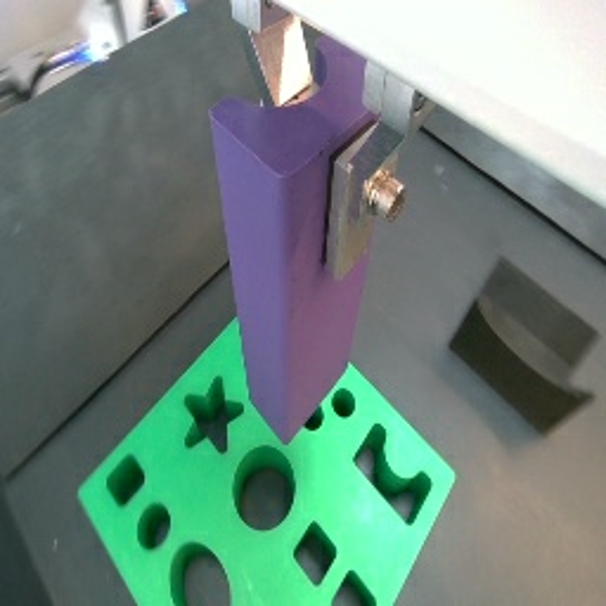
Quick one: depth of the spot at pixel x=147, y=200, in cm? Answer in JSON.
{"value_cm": 41.0}
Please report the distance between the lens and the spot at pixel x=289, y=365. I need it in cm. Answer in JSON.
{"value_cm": 17.4}
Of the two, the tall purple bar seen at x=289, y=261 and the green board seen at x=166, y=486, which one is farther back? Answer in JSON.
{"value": "green board"}
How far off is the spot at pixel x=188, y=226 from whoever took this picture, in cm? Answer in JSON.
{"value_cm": 41.4}
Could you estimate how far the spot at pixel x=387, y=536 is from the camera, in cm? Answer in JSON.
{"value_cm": 29.7}
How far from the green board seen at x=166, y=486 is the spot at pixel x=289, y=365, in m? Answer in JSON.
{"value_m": 0.194}
